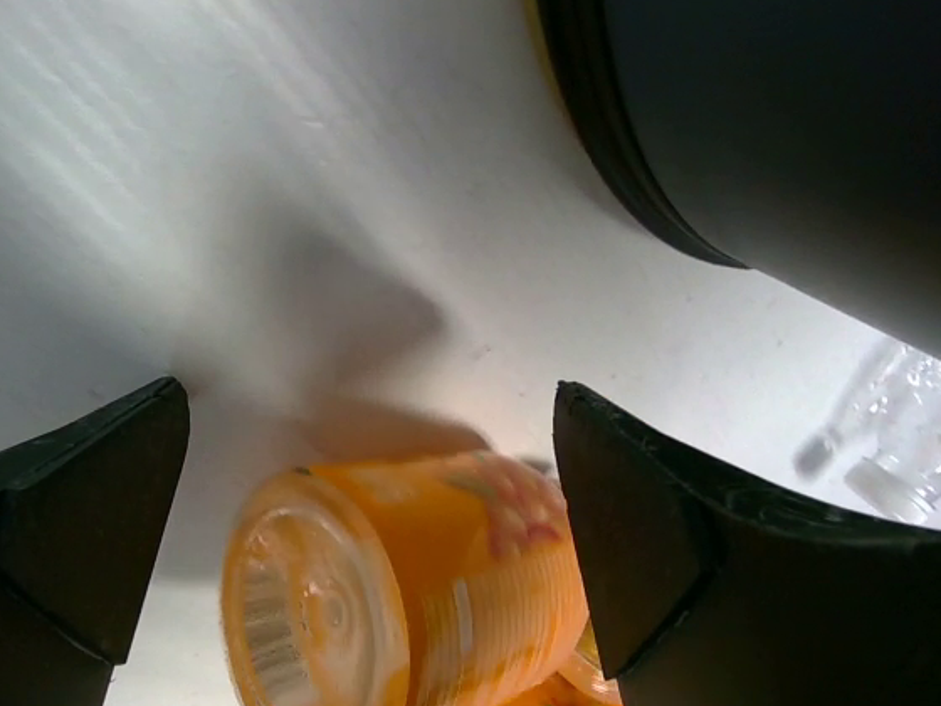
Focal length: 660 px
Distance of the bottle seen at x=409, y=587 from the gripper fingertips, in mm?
48 millimetres
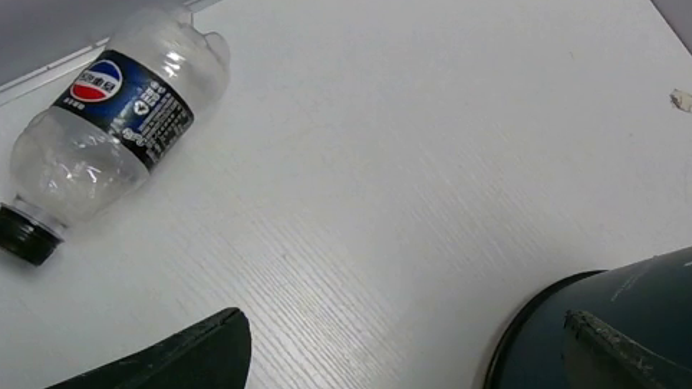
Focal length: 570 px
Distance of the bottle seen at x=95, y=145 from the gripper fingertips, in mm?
213 millimetres
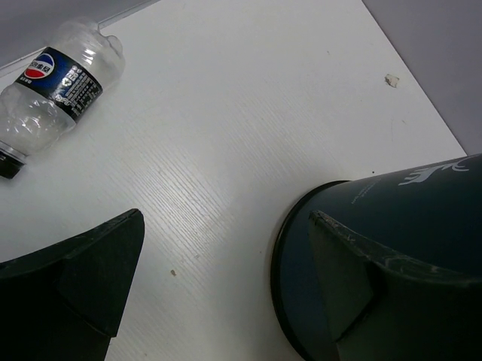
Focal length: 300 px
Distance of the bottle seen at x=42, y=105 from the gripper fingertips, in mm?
190 millimetres
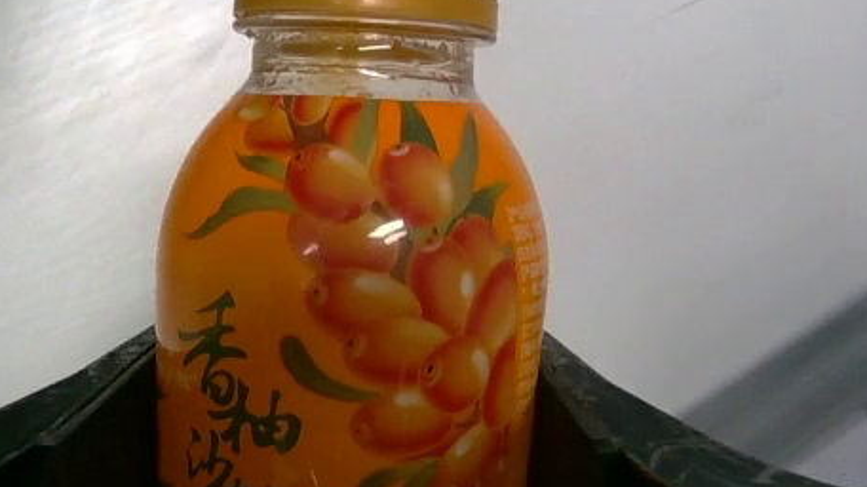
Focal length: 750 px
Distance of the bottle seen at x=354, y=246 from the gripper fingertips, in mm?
57 millimetres
